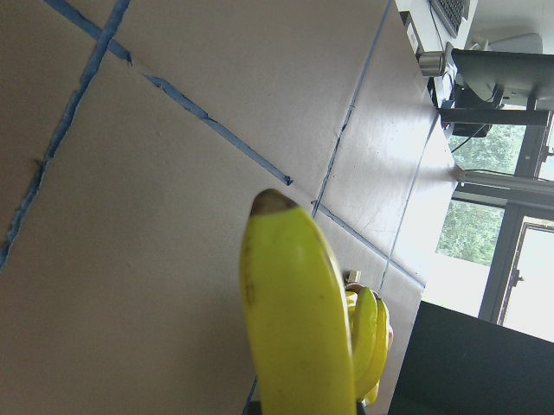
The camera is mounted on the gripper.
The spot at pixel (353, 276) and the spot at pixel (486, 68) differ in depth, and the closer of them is the spot at pixel (353, 276).
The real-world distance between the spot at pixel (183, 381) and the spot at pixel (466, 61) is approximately 0.92 m.
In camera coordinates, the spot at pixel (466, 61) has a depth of 0.95 m.
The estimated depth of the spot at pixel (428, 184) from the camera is 1.10 m.
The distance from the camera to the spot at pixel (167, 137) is 0.38 m.
